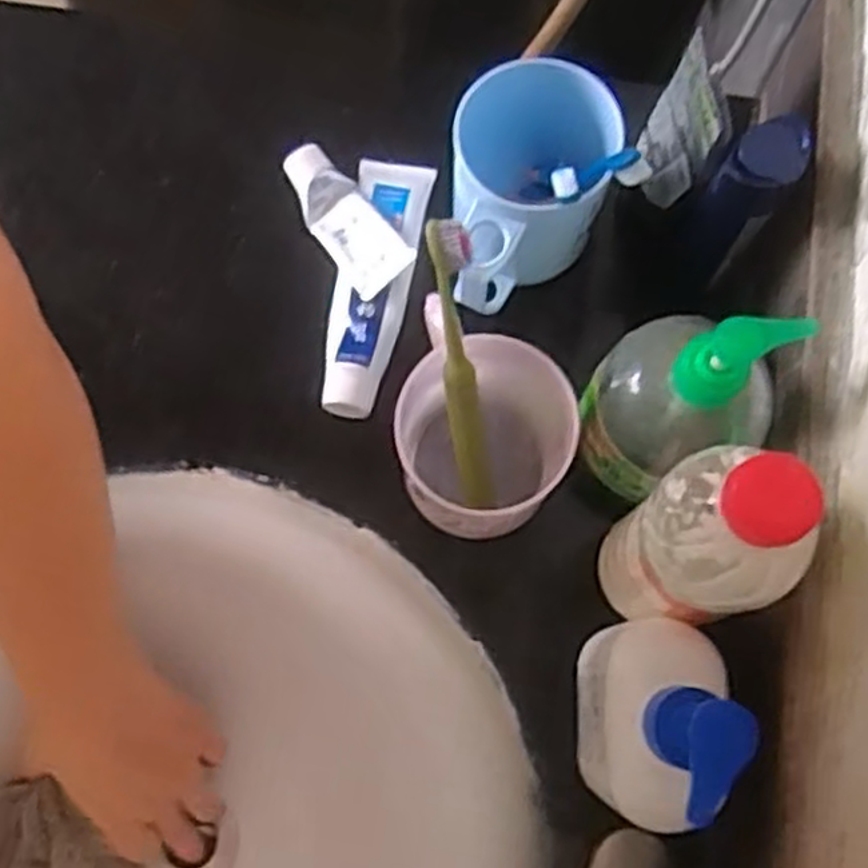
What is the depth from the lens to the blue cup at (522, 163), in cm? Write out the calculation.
Opposite edges: (497, 65), (496, 314)
Actual size across the line of sight: about 13.2 cm
Size in pixels = sqrt((497 - 496)^2 + (314 - 65)^2) = 249 px
Focal length: about 960 px
Depth = focal length * actual size / size in pixels = 960 * 13.2 / 249 = 50.9 cm
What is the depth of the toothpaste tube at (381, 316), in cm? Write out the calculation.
Opposite edges: (398, 164), (347, 419)
Actual size across the line of sight: about 15.0 cm
Size in pixels = sqrt((398 - 347)^2 + (419 - 164)^2) = 260 px
Depth = focal length * actual size / size in pixels = 960 * 15.0 / 260 = 55.4 cm
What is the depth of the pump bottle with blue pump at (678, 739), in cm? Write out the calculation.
Opposite edges: (663, 617), (663, 834)
Actual size across the line of sight: about 9.5 cm
Size in pixels = 834 - 617 = 217 px
Depth = focal length * actual size / size in pixels = 960 * 9.5 / 217 = 42.0 cm
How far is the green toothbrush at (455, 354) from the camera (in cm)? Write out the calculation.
Opposite edges: (441, 218), (475, 508)
Actual size across the line of sight: about 13.6 cm
Size in pixels = sqrt((475 - 441)^2 + (508 - 218)^2) = 292 px
Depth = focal length * actual size / size in pixels = 960 * 13.6 / 292 = 44.7 cm
